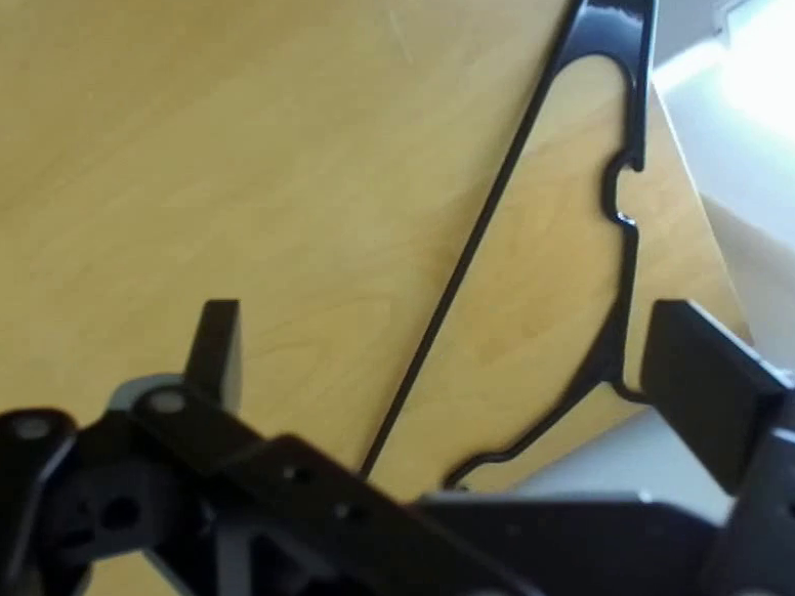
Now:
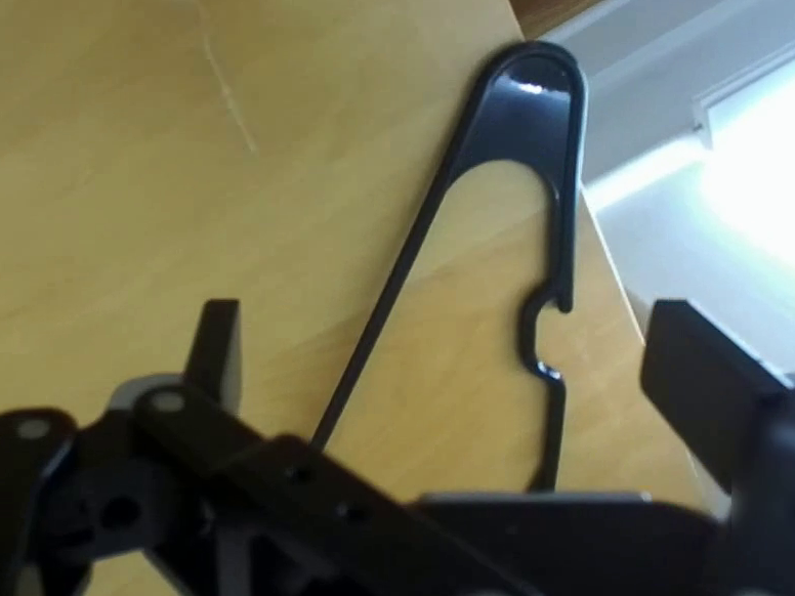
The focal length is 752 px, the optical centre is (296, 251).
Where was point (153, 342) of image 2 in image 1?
[332, 213]
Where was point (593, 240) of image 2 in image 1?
[659, 114]
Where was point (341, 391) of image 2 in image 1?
[470, 244]
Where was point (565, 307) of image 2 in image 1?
[638, 168]
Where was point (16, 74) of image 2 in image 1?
[244, 12]
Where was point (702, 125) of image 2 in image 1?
[722, 29]
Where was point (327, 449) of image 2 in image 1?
[457, 292]
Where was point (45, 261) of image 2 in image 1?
[257, 154]
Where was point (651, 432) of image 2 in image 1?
[702, 266]
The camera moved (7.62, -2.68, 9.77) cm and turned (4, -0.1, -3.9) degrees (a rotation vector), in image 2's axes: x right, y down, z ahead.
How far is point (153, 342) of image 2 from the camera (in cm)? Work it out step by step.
Match in image 1: (332, 213)
Lens distortion: small
With the camera's turn undone = (332, 213) rotated by (-4, 0.1, 3.9) degrees = (334, 268)
Shift in x = 334 - 153 = 181 px
Pixels from centre = 334 - 296 = 38 px
Depth = (focal length * move right - pixels from centre * move ahead) / shift = (752 * 7.62 - 38 * 9.77) / 181 = (5730.24 - 371.26) / 181 = 5358.98 / 181 = 29.6 cm
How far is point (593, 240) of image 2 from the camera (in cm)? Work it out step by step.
Match in image 1: (659, 114)
Lens distortion: small
With the camera's turn undone = (659, 114) rotated by (-4, 0.1, 3.9) degrees = (664, 192)
Shift in x = 664 - 593 = 71 px
Pixels from centre = 664 - 296 = 368 px
Depth = (focal length * move right - pixels from centre * move ahead) / shift = (752 * 7.62 - 368 * 9.77) / 71 = (5730.24 - 3595.36) / 71 = 2134.88 / 71 = 30.1 cm
